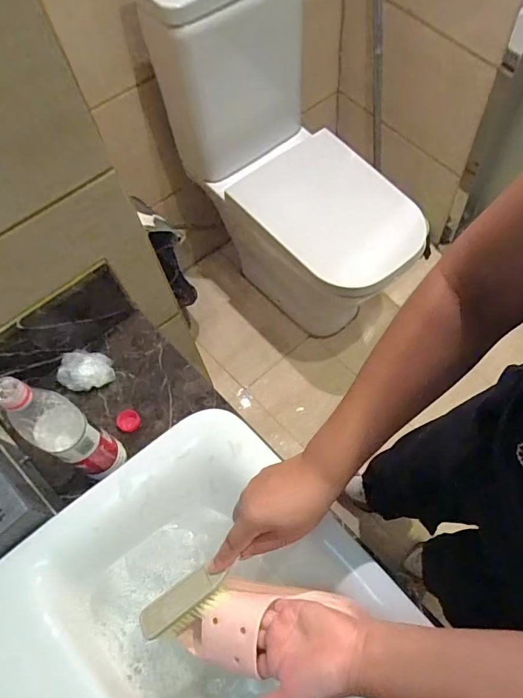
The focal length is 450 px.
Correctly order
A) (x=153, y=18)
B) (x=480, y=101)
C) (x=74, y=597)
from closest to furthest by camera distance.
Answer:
(x=74, y=597) → (x=153, y=18) → (x=480, y=101)

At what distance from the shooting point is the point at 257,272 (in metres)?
1.647

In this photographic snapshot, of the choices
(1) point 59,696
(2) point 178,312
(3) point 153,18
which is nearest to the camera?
(1) point 59,696

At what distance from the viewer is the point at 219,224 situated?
1.706 m

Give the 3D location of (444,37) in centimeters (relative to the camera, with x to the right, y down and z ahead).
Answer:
(50.2, -77.6, 133.6)

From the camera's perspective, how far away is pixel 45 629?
487 millimetres

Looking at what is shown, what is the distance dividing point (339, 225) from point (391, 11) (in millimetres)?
564

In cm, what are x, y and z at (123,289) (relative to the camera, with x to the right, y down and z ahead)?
(-20.8, -7.4, 79.2)

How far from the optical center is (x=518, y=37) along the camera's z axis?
3.989 ft

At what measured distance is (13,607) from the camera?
0.497 metres

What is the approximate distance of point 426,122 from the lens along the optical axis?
1.513m

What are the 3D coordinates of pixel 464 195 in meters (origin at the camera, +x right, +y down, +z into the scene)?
(0.712, -0.487, 1.605)

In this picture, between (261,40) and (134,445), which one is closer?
(134,445)

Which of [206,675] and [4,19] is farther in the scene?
[4,19]

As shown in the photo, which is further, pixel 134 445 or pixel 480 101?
pixel 480 101

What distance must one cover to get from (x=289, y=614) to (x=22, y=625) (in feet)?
1.022

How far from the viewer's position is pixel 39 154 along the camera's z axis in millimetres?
595

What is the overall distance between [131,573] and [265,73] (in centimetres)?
136.0

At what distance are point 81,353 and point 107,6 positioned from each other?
77.1 cm

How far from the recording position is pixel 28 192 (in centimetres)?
60.8

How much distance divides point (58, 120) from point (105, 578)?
0.522 metres

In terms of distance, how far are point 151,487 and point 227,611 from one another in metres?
0.199

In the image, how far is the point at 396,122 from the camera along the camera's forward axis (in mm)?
1543
